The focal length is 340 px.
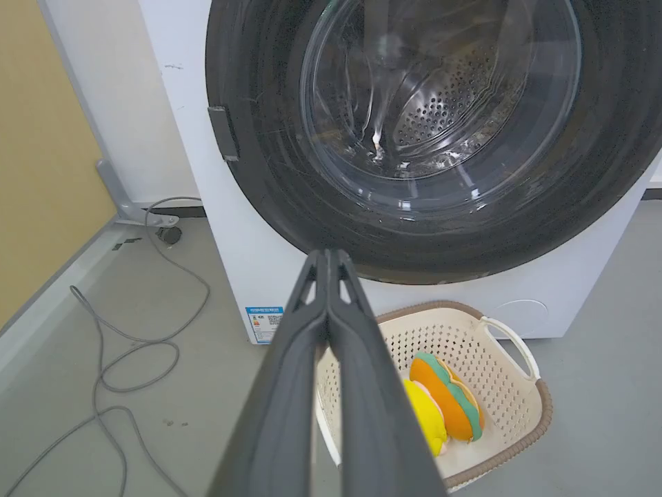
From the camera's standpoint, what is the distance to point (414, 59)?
15.15 inches

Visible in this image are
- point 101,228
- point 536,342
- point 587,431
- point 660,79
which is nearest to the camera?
point 660,79

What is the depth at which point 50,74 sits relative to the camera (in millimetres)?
782

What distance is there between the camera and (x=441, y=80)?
399 millimetres

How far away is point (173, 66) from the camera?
0.363 m

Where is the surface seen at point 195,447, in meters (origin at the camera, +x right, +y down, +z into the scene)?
(-0.231, 0.338, 0.572)

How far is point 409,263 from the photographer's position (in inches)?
18.78

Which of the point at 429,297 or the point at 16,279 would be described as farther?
the point at 16,279

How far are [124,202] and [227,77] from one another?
889mm

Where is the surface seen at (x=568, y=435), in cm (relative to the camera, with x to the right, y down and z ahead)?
(38.1, 30.1, 53.0)

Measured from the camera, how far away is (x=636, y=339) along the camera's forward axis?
64.7 centimetres

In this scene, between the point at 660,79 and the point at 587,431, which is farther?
the point at 587,431

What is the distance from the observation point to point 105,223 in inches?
39.56

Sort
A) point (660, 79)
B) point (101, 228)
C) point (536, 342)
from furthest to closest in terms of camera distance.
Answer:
point (101, 228), point (536, 342), point (660, 79)

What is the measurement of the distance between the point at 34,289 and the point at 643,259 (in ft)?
4.903

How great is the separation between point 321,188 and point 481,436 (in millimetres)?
444

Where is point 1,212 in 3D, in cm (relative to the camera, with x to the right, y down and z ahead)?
(-70.7, -7.7, 69.6)

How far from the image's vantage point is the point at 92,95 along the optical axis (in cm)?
88.6

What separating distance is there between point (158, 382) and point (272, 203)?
19.20 inches

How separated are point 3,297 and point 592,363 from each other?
1213 millimetres

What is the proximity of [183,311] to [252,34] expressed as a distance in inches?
26.64

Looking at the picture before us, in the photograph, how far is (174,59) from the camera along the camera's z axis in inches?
14.07
